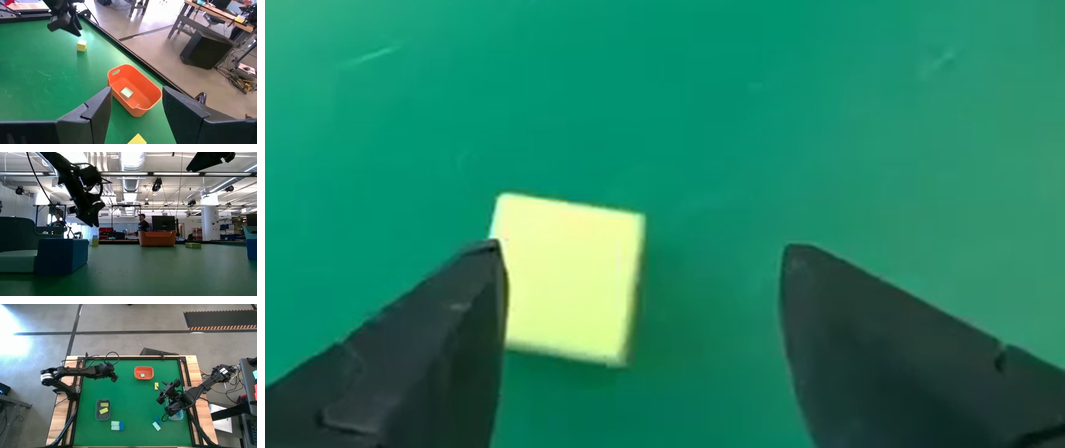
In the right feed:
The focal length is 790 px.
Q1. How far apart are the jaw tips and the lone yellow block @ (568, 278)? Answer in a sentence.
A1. The distance from the fingertips to the lone yellow block @ (568, 278) is 0.049 m.

